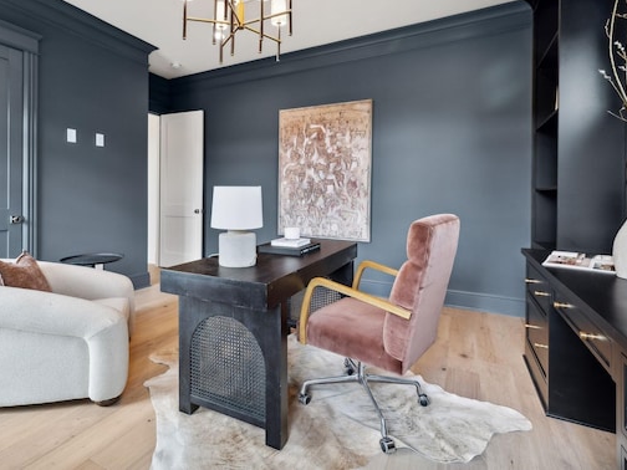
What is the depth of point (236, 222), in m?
1.64
